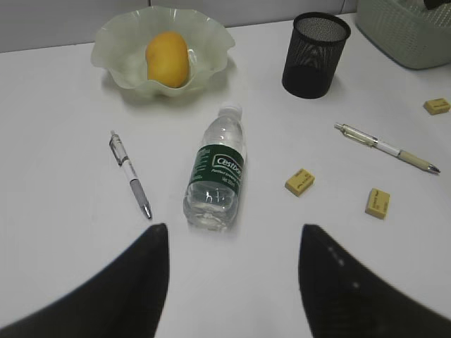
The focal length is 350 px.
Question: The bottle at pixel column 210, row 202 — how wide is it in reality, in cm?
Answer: 5.4 cm

